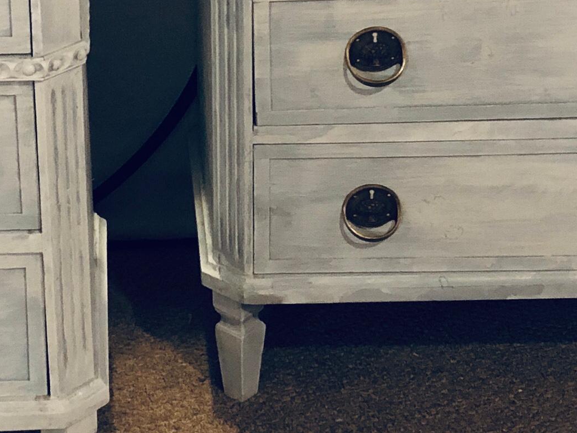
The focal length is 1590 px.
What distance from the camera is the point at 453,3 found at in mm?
1619

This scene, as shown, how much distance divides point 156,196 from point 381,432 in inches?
21.1

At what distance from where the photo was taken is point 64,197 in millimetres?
1486

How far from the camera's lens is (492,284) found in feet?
5.85

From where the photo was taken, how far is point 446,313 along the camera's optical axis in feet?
6.83

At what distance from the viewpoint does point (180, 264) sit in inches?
85.9

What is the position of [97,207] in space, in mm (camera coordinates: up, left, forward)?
(11, 265, 2194)

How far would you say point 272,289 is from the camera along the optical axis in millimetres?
1758

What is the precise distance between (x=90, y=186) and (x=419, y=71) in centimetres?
45

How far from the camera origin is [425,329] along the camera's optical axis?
204 cm

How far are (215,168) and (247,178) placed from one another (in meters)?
0.04

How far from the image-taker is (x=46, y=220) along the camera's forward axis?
1492 mm

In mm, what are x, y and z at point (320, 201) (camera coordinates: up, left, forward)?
(17, -33, 1716)

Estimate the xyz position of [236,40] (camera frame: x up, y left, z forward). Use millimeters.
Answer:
(178, 53, 1615)

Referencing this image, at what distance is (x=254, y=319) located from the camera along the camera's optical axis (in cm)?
184
